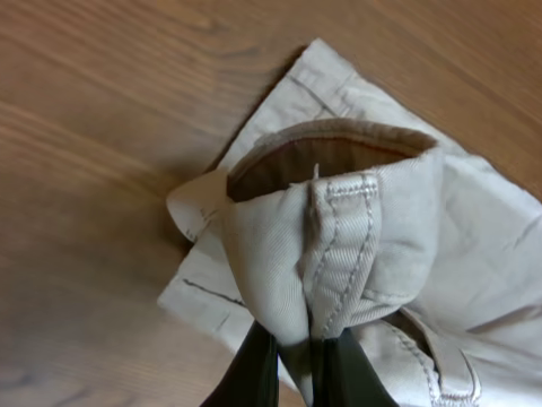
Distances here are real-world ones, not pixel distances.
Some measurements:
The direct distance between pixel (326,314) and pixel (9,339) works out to 26.8 cm.
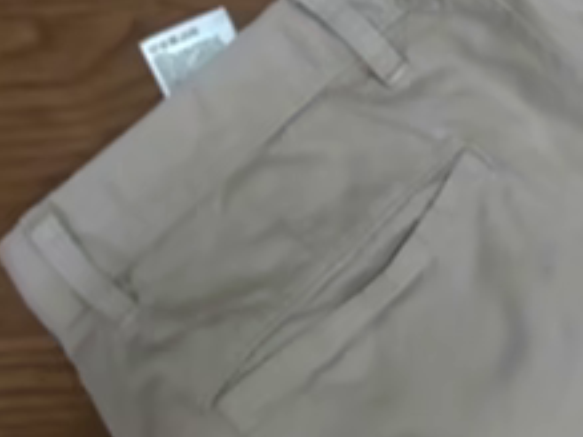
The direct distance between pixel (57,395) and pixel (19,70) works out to 12.8 cm.
